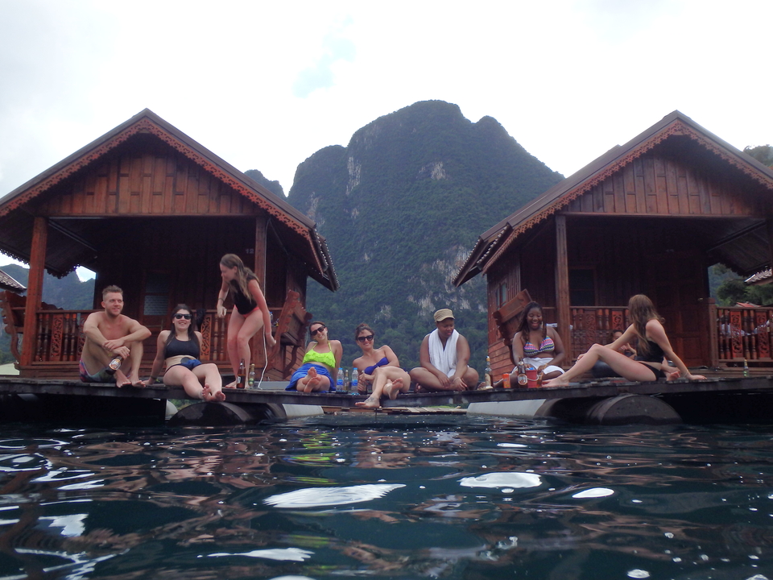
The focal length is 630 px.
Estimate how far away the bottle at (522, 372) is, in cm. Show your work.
Edges: (522, 360), (522, 387)
True size ≈ 26.1 cm
Apparent size = 387 − 360 = 27 px
Depth = focal length × true size ÷ apparent size = 630 × 26.1 ÷ 27 = 609.0 cm
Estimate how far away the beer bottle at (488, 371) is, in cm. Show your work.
Edges: (487, 355), (488, 388)
True size ≈ 32.2 cm
Apparent size = √((488 − 487)² + (388 − 355)²) = 33 px
Depth = focal length × true size ÷ apparent size = 630 × 32.2 ÷ 33 = 614.7 cm
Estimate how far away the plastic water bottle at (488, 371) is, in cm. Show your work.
Edges: (487, 355), (488, 388)
True size ≈ 32.2 cm
Apparent size = √((488 − 487)² + (388 − 355)²) = 33 px
Depth = focal length × true size ÷ apparent size = 630 × 32.2 ÷ 33 = 614.7 cm
